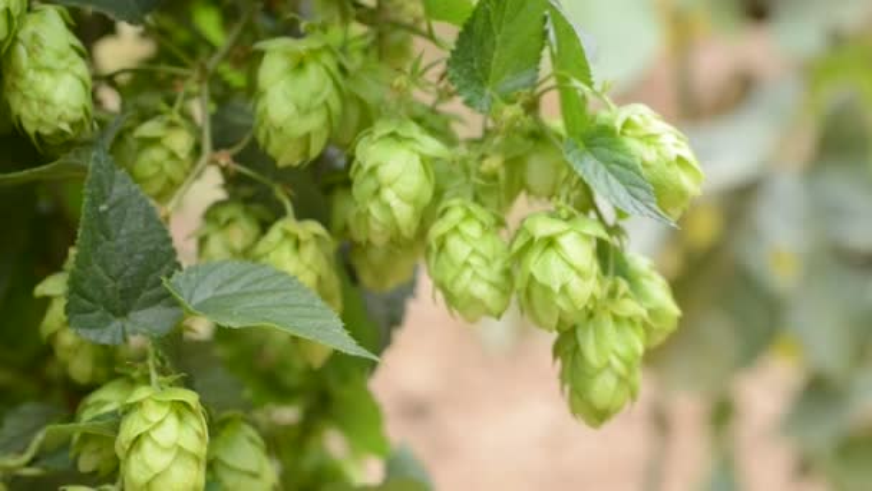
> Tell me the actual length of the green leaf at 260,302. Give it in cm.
I'd guess 5.7 cm.
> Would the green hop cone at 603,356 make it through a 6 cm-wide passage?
Yes
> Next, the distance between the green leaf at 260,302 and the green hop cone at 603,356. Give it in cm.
Just about 9.3 cm.
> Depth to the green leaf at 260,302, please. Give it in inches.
Maybe 22.9 in.
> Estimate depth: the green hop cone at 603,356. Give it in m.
Estimated at 0.594 m.
